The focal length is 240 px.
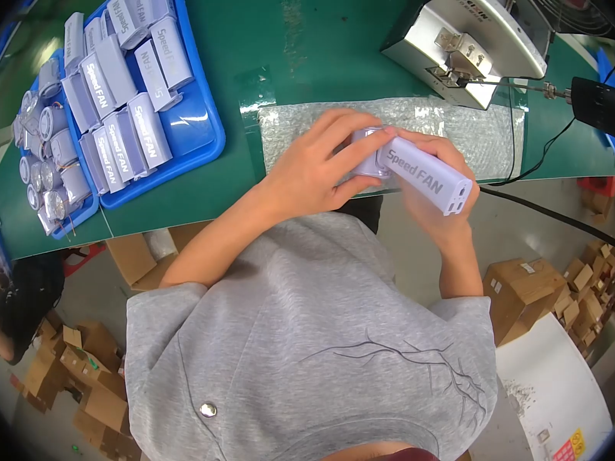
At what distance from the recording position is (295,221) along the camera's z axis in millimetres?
376

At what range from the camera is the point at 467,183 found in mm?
151

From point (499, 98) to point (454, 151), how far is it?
219 millimetres

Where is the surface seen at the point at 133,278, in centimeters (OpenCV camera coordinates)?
(-71.1, 19.9, 76.2)

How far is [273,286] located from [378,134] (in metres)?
0.21

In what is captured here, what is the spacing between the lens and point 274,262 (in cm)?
29.8

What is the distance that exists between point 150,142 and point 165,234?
86.4 cm

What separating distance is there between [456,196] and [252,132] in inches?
9.21

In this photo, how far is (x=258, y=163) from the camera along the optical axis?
0.947ft

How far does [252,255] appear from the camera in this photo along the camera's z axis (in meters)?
0.36

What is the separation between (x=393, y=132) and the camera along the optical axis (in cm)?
20.7

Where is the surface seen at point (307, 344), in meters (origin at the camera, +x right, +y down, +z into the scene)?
(0.000, 0.099, 0.190)

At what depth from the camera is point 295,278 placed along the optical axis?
260 millimetres

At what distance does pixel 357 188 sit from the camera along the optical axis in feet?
0.81

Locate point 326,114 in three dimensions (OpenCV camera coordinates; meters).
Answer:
(0.018, -0.115, 0.215)

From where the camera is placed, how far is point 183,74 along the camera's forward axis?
7.96 inches

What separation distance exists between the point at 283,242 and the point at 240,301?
5.07 inches

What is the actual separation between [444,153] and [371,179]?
0.09 m
